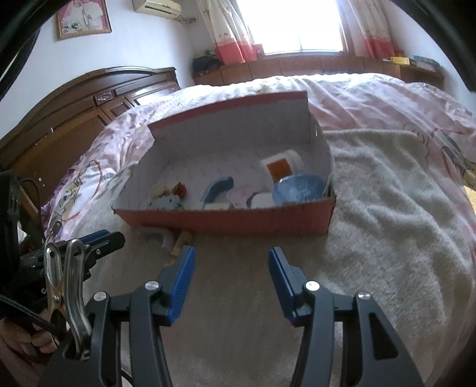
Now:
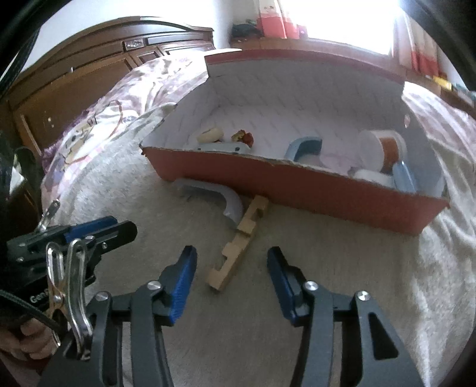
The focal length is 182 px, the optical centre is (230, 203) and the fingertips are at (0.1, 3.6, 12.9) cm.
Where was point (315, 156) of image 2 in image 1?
[226, 192]
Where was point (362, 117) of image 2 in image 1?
[279, 140]
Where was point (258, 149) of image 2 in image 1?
[188, 196]
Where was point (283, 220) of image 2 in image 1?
[201, 246]
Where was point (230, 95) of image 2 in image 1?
[174, 152]
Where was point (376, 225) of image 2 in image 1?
[274, 236]
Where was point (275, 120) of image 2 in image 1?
[206, 166]
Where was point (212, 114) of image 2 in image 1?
[164, 170]
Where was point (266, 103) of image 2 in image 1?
[201, 152]
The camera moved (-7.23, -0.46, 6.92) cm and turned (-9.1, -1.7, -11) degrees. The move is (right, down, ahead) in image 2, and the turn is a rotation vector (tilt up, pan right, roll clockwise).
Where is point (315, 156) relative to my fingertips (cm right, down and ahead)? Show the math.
Same point in image 1: (226, 192)
Lens distortion: too large to triangulate
Depth by eye ≈ 16.3 cm
Right of the camera ≈ 8.5 cm
Down from the camera ≈ -4.7 cm
Offset = (right, down, depth) - fingertips = (8.5, -4.7, 16.3) - (0.1, 3.6, 12.9) = (8.4, -8.3, 3.4) cm
Between the fingers? no
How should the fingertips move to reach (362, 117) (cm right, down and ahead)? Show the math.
Same point in image 1: (279, 140)
Lens distortion: too large to triangulate
Depth by eye ≈ 18.0 cm
Right of the camera ≈ 18.1 cm
Down from the camera ≈ -11.8 cm
Offset = (right, down, depth) - fingertips = (18.1, -11.8, 18.0) - (0.1, 3.6, 12.9) = (18.0, -15.4, 5.1) cm
Between the fingers? no
